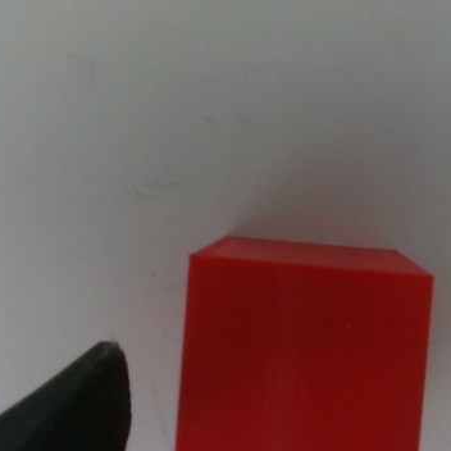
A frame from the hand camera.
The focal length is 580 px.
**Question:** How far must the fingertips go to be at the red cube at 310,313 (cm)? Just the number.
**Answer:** 1.5

